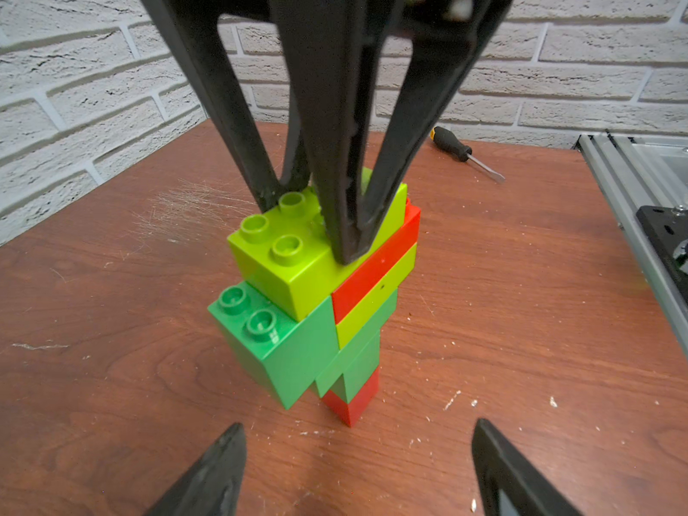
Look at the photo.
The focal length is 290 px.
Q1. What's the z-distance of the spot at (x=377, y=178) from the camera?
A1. 9.3 cm

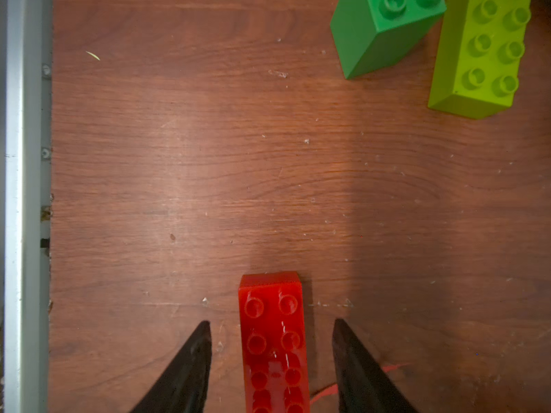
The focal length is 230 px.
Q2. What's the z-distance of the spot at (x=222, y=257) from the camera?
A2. 13.0 cm

